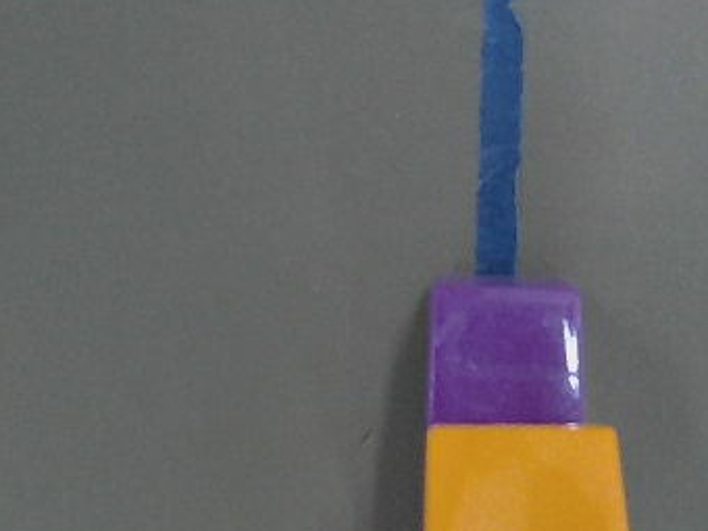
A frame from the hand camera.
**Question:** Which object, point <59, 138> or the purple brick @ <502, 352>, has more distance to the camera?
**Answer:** Point <59, 138>.

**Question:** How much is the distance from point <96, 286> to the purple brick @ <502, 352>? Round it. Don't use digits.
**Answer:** Ten centimetres.

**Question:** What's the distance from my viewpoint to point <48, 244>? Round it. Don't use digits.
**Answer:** Twenty-three centimetres.

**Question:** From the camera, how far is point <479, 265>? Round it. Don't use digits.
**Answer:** Twenty-two centimetres.

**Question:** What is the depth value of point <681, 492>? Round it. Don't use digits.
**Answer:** Twenty-two centimetres.

